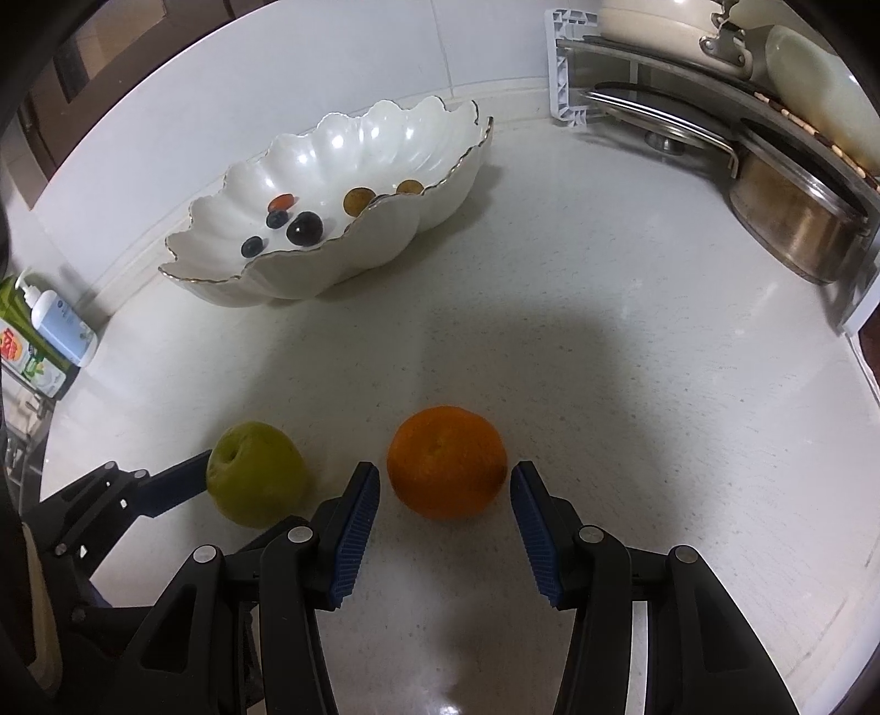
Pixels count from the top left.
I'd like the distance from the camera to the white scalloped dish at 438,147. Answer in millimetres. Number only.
249

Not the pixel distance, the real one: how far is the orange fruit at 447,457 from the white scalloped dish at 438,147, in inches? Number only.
11

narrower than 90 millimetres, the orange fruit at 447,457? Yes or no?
yes

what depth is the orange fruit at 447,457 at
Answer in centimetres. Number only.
11

